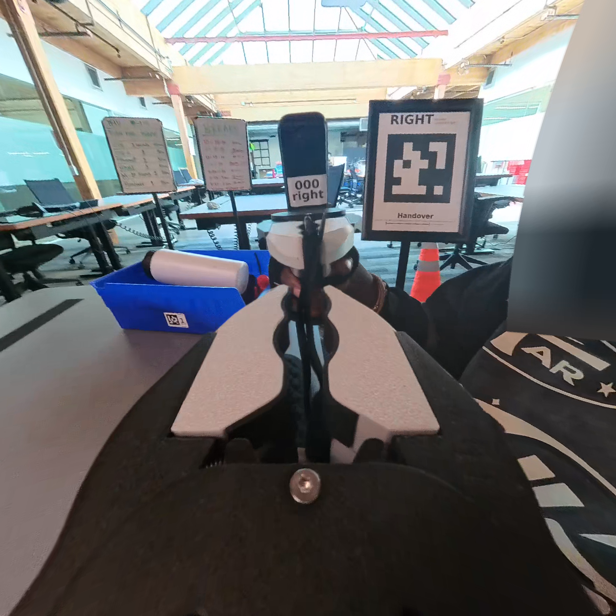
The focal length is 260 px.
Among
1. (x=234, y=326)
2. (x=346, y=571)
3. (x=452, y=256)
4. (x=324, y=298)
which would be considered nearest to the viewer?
(x=346, y=571)

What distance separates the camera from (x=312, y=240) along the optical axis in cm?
14.0

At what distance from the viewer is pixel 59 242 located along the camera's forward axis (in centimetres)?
416.5

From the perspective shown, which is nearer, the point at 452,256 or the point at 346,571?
the point at 346,571

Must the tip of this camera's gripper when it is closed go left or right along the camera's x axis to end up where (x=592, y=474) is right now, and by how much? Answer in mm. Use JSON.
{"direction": "right", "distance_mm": 190}

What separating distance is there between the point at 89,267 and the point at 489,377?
423.1cm

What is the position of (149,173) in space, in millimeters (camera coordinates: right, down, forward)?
(-800, -678, 1306)

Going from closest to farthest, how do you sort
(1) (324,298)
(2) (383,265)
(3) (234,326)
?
(3) (234,326) → (1) (324,298) → (2) (383,265)

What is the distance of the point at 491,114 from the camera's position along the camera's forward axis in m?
4.981

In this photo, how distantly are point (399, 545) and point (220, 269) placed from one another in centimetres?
51.8

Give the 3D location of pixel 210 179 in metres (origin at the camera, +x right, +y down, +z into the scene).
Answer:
(-0.513, -0.674, 1.356)

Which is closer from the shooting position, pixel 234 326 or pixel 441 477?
pixel 441 477

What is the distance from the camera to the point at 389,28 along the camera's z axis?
489.6cm

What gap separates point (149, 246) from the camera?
396.3 centimetres

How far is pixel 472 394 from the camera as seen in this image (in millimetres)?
270

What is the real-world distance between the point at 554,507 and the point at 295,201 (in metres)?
0.322

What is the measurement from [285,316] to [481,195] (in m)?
2.626

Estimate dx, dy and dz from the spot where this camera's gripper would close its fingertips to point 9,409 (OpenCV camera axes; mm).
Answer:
(-391, 142, 195)

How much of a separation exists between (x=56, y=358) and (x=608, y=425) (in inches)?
26.80

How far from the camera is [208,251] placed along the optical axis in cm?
60.8

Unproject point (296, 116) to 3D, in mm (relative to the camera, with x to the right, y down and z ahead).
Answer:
(-10, -164, 221)

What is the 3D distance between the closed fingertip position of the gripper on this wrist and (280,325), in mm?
50

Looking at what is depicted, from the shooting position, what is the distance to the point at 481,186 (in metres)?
2.767

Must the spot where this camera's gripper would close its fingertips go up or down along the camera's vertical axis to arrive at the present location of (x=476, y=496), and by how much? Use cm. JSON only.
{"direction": "down", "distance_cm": 4.7}

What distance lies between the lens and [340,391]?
7.2 cm

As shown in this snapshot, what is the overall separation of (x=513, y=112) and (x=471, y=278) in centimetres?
650.0

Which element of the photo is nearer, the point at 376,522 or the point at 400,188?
the point at 376,522
